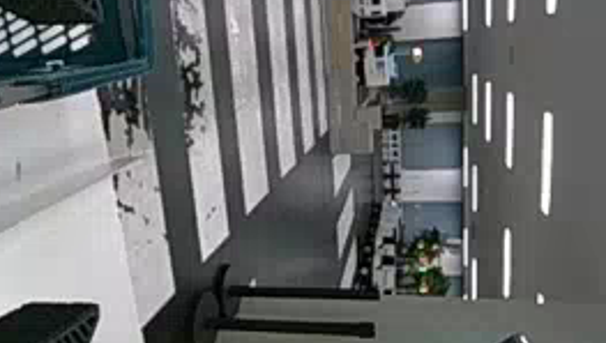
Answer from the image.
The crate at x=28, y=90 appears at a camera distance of 0.258 m.
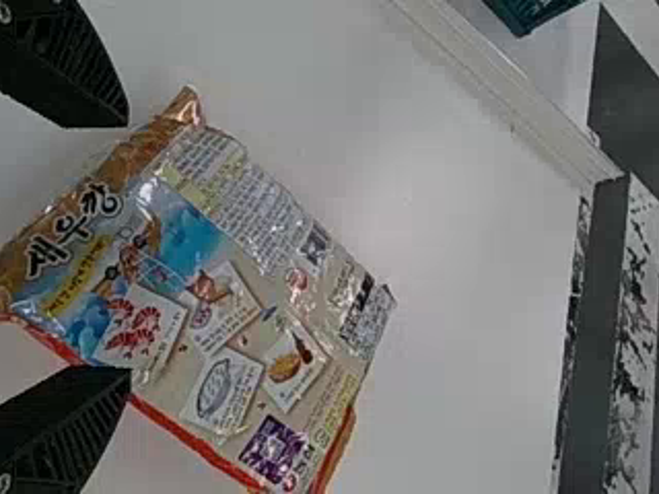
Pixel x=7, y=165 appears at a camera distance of 0.215 m.
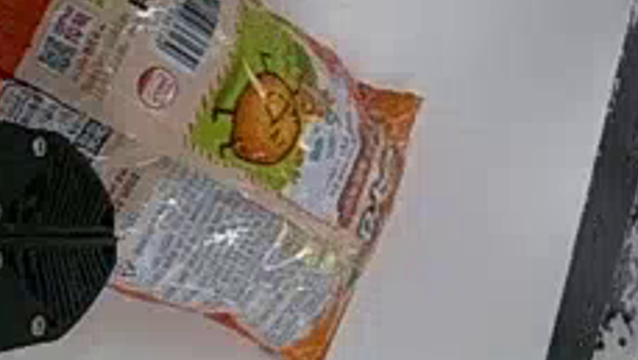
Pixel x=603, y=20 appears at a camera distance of 0.540 m.
